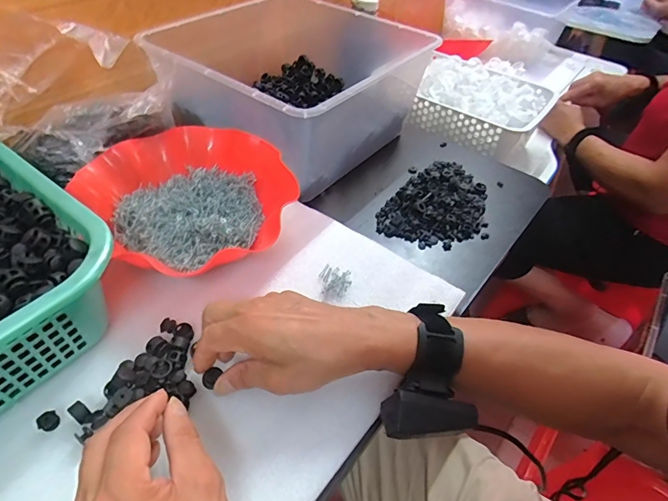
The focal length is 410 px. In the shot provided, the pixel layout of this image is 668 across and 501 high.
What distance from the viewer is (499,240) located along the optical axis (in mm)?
504

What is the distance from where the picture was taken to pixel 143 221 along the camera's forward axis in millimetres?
438

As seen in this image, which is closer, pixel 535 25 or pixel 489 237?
pixel 489 237

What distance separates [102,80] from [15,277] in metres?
0.324

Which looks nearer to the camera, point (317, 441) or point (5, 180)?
point (317, 441)

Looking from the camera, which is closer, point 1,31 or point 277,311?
point 277,311

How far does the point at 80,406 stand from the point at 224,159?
0.305 m

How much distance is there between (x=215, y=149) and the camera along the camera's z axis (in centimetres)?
50.8

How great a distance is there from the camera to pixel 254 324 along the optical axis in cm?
29.9

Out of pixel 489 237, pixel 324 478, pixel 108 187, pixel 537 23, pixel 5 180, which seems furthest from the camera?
pixel 537 23

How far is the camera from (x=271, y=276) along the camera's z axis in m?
0.435

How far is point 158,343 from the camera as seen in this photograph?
1.183ft

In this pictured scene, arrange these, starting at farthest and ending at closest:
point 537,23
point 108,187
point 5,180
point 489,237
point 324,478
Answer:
point 537,23, point 489,237, point 108,187, point 5,180, point 324,478

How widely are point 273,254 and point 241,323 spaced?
15.6 cm

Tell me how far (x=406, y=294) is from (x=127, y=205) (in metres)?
0.315

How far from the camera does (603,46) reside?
4.150 ft

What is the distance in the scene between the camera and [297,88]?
27.16 inches

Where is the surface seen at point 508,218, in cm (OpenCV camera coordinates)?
(22.3, -4.1, 53.0)

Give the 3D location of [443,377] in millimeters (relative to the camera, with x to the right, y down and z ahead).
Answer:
(85, 99, 322)

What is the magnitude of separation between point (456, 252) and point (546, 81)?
0.959 meters

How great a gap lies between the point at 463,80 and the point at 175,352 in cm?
70.8

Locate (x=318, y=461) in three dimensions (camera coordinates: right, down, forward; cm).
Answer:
(-1.2, 16.0, 31.4)

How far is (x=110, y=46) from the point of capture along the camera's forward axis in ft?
1.514
